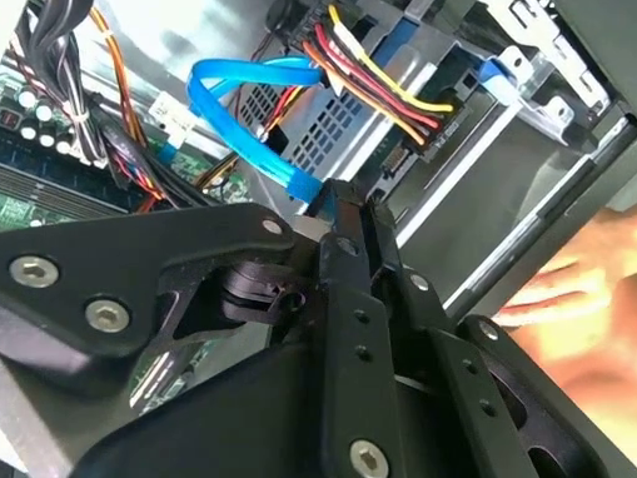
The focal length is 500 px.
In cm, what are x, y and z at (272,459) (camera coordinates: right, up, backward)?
(-0.6, -2.9, -6.4)

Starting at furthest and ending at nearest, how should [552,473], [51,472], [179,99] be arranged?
[179,99]
[552,473]
[51,472]

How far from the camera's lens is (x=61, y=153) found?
0.27 m

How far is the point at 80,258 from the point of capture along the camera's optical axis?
76mm

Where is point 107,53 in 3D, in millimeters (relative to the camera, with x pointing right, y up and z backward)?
(-113, 99, -263)

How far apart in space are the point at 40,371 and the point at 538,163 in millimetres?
223

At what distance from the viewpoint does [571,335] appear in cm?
71.9

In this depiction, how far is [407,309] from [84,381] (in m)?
0.07

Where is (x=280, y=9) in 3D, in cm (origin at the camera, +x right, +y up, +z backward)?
(-2.0, 12.0, -26.1)

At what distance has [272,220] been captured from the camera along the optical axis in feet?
0.37

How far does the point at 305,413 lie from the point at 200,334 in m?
0.04

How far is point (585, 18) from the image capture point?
0.518 ft

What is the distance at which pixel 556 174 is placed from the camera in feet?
0.70

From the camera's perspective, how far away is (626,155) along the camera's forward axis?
0.667 ft

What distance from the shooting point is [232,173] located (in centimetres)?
27.7

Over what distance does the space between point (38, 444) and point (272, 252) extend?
0.183 feet

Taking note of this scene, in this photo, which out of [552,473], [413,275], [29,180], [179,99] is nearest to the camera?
[552,473]

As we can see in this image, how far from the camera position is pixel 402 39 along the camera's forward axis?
20.1 centimetres

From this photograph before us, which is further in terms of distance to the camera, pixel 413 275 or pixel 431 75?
pixel 431 75

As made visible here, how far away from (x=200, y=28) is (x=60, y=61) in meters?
0.11

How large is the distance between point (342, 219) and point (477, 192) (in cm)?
14.7

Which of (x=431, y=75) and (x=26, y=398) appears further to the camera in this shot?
(x=431, y=75)
